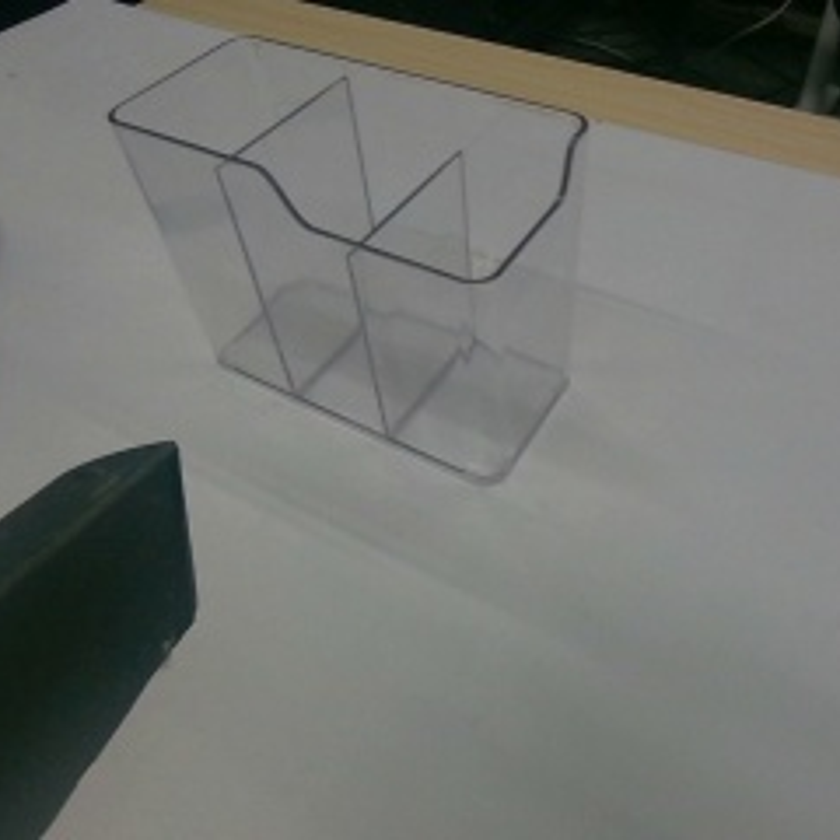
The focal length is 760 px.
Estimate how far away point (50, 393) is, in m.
0.285
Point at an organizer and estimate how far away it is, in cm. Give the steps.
Position in the image: (358, 187)
Edges: (151, 206), (570, 307)
Size in pixels = √((570 − 151)² + (307 − 206)²) = 431 px
Physical size ≈ 13.2 cm
Distance from the camera = focal length × physical size ÷ size in pixels = 760 × 13.2 ÷ 431 = 23.3 cm
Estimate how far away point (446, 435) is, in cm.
24.5
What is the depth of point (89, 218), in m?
0.360
